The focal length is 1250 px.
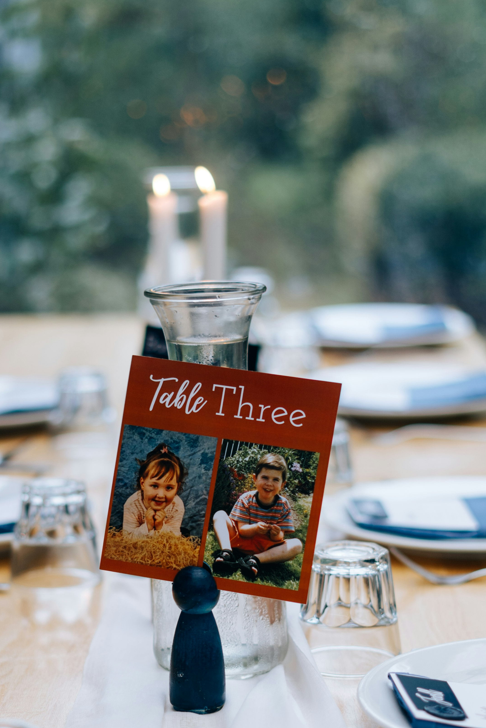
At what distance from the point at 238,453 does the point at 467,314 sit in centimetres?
349

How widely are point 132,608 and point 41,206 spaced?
314cm

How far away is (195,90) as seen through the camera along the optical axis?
174 inches

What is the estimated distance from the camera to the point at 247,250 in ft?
14.8

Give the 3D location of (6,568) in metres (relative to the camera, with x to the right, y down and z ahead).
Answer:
(-0.27, 0.23, 1.39)

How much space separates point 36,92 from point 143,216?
23.5 inches

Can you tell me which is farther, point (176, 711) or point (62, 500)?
point (62, 500)

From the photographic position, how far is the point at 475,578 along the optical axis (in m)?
1.33

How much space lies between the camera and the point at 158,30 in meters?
4.39

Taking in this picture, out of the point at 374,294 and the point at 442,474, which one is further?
the point at 374,294

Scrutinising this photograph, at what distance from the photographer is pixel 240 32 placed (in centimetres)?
436

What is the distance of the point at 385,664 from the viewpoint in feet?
3.31

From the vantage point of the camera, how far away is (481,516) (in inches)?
56.8

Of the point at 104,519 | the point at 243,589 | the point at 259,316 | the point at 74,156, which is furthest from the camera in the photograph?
the point at 74,156

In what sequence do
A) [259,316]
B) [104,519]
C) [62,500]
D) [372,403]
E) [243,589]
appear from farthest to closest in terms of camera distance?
1. [259,316]
2. [372,403]
3. [104,519]
4. [62,500]
5. [243,589]

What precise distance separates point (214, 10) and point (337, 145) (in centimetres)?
62

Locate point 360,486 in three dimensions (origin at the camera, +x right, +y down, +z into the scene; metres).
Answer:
(0.15, 0.16, 1.63)

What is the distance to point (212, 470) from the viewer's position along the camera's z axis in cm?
96

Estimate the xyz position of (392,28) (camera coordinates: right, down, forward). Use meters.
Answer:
(0.50, -1.12, 4.30)

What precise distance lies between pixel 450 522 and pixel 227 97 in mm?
3189

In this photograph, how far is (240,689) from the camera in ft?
3.28

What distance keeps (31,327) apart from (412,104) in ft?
6.34

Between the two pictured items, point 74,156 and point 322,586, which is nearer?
point 322,586
